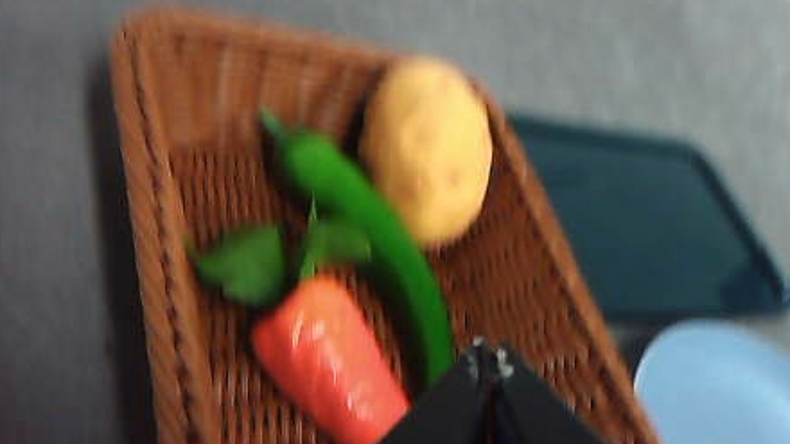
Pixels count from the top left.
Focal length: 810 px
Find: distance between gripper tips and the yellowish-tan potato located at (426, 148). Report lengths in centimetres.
25.9 centimetres

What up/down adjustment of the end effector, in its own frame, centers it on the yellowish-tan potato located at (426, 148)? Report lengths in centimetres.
3.5 centimetres down

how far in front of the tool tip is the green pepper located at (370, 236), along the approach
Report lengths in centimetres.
23.2 centimetres

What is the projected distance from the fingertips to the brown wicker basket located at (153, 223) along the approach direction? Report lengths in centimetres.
15.9 centimetres

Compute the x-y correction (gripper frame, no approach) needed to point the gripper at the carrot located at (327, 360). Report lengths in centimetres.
6.1 centimetres left, 9.0 centimetres down

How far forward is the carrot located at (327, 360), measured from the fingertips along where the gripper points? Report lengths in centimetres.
16.0 centimetres

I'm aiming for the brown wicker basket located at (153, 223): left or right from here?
left

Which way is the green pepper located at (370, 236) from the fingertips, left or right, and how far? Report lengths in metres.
0.054 metres left

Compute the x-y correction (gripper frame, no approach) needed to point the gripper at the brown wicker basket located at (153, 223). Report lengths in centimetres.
11.7 centimetres left, 3.4 centimetres down

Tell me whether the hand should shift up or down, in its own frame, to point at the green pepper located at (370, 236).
down

